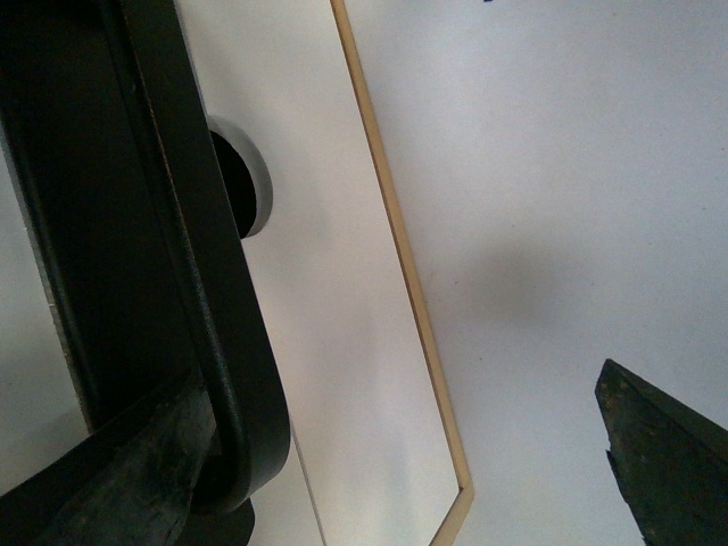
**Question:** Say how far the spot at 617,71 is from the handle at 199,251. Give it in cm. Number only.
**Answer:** 18.7

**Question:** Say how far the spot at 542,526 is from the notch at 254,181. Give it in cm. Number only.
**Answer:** 22.7

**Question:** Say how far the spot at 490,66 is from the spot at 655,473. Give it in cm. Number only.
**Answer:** 18.7

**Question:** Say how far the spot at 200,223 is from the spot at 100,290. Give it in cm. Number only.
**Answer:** 3.1

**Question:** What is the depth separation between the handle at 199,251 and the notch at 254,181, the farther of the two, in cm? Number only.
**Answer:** 7.1

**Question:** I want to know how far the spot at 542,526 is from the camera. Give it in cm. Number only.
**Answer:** 23.9

